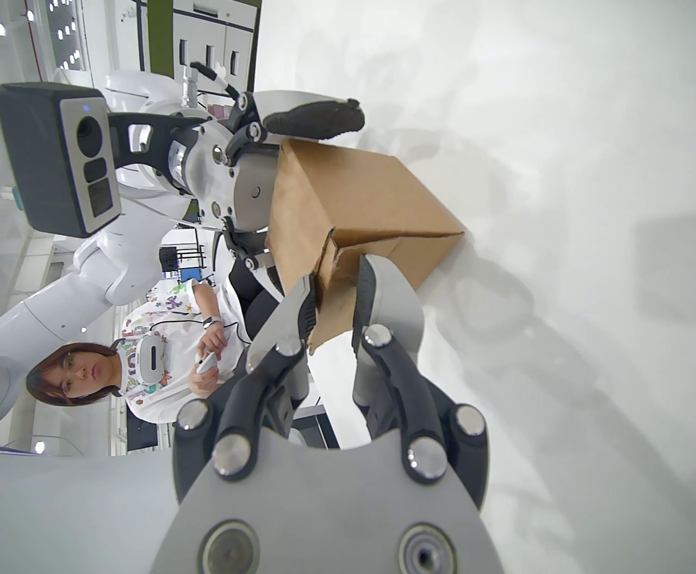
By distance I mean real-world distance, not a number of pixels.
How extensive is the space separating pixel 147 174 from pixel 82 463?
40.3cm

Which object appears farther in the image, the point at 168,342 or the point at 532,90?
the point at 168,342

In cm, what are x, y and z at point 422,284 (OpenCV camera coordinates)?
(5.4, 0.9, 17.4)

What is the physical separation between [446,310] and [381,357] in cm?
9.6

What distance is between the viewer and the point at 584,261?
0.317 ft

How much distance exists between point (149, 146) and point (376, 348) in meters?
0.212

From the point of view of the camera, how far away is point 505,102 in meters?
0.113

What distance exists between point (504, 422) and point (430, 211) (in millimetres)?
123

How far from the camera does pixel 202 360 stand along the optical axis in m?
0.755

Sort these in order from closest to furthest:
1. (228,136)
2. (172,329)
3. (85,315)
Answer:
1. (228,136)
2. (85,315)
3. (172,329)

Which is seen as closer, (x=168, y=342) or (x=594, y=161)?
(x=594, y=161)

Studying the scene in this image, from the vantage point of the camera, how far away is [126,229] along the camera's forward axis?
29.9cm

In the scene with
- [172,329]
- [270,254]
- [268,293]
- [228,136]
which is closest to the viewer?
[228,136]

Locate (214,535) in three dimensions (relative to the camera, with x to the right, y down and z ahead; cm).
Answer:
(-2.3, 4.9, 4.2)

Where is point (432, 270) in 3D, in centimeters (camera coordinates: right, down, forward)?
(5.6, 0.0, 16.1)

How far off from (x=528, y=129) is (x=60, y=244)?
592.5 cm

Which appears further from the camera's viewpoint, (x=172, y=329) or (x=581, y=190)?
(x=172, y=329)

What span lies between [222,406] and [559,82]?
167mm

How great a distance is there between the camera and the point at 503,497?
138mm

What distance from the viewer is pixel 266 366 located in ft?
0.264

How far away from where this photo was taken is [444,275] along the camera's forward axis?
158 millimetres

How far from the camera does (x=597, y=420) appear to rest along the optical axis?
9.6cm

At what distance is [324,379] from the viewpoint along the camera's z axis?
1.164 ft
